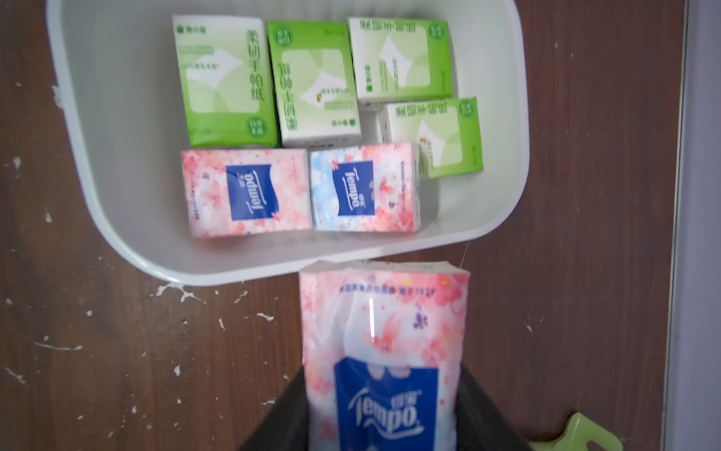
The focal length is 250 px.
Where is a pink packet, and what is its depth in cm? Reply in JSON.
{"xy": [384, 335], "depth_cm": 6.7}
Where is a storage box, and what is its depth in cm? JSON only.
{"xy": [117, 155], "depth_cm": 14.0}
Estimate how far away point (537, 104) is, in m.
0.258
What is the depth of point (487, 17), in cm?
16.4
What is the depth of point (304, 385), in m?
0.080
